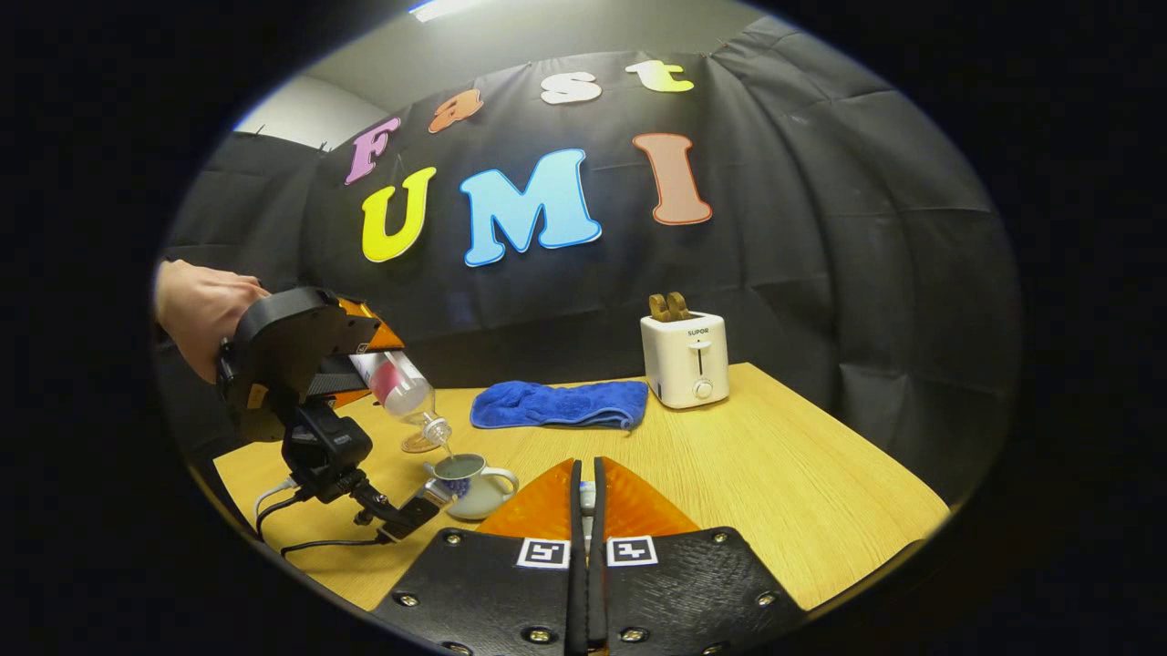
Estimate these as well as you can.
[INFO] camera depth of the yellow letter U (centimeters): 67
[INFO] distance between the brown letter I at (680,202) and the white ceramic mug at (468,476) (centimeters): 70
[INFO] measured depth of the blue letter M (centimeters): 61
